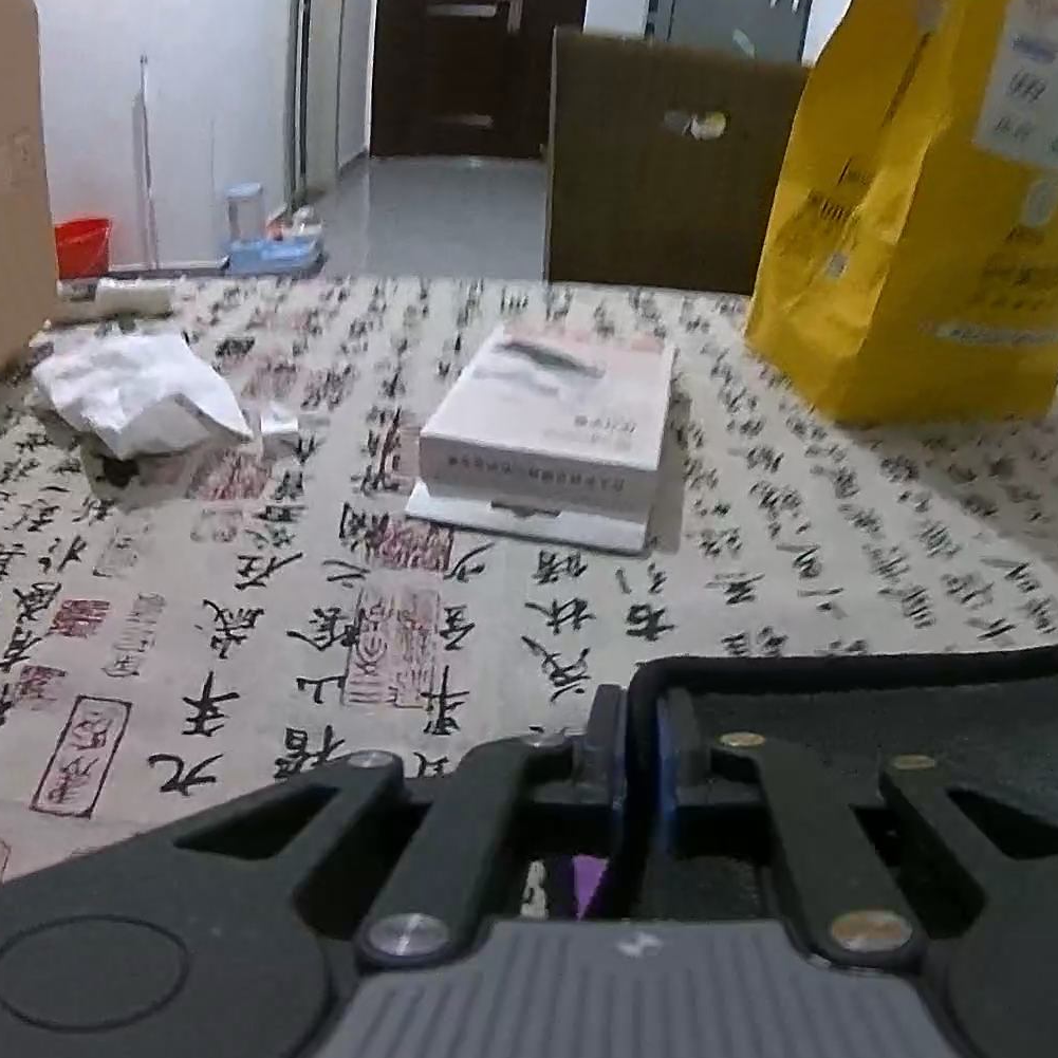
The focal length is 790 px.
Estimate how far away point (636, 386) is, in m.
0.36
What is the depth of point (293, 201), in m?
3.11
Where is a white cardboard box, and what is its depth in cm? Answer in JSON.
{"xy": [555, 419], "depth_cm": 32.9}
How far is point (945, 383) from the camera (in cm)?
40.7
